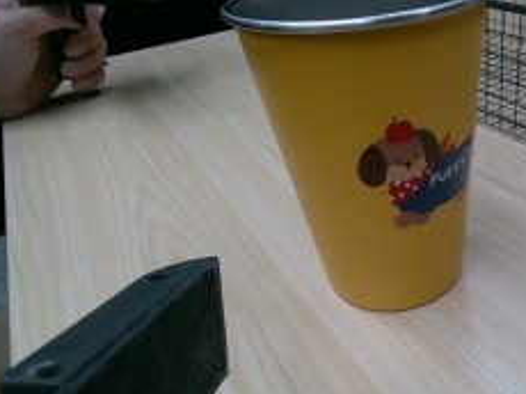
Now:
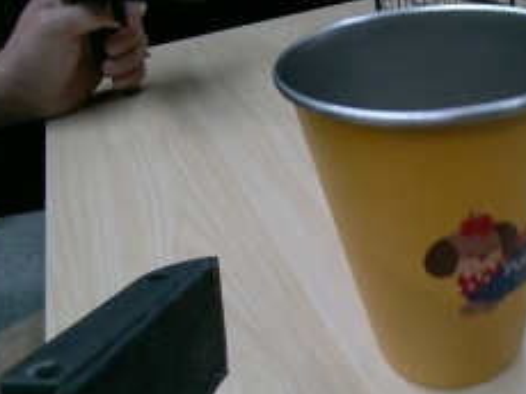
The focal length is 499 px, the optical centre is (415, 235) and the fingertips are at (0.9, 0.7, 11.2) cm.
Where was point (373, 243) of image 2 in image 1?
[313, 157]
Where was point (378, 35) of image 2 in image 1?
out of view
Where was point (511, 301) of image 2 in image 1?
[441, 215]
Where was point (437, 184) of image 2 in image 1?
[362, 89]
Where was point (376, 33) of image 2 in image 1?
out of view
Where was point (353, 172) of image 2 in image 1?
[290, 88]
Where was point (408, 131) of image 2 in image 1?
[334, 36]
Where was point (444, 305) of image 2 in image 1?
[380, 216]
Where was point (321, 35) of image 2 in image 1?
out of view
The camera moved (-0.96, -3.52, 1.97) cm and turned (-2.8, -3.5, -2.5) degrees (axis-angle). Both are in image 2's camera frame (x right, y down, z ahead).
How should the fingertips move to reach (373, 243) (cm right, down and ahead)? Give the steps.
Same point in image 1: (313, 157)
Lens distortion: small
Without the rotation = (313, 157) rotated by (2.8, 3.5, 2.5) degrees = (348, 129)
Disparity in y = 129 − 243 = -114 px
Pixels from centre = 129 − 235 = -106 px
Depth = (focal length × move down − pixels from centre × move ahead) / disparity = (499 × (-3.52) − (-106) × 1.97) / (-114) = (-1756.48 − (-208.82)) / (-114) = -1547.66 / (-114) = 13.6 cm
Right of the camera = (x − centre x) × depth / focal length = (373 − 415) × 13.6 / 499 = -1.1 cm
Down from the camera = (y − centre y) × depth / focal length = (243 − 235) × 13.6 / 499 = 0.2 cm
From the fingertips = (right, down, depth) − fingertips = (-1.1, 0.2, 13.6) − (0.9, 0.7, 11.2) = (-2.0, -0.5, 2.4) cm
If I closed now, would that point be between the fingertips? no
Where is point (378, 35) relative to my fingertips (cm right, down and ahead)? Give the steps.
Same point in image 1: out of view, so can't triangulate
Estimated depth ≈ 16.6 cm
Right of the camera = (x − centre x) × depth / focal length = (378 − 415) × 16.6 / 499 = -1.2 cm
Down from the camera = (y − centre y) × depth / focal length = (35 − 235) × 16.6 / 499 = -6.7 cm
From the fingertips = (right, down, depth) − fingertips = (-1.2, -6.7, 16.6) − (0.9, 0.7, 11.2) = (-2.1, -7.4, 5.4) cm
If I closed now, would that point be between the fingertips? no
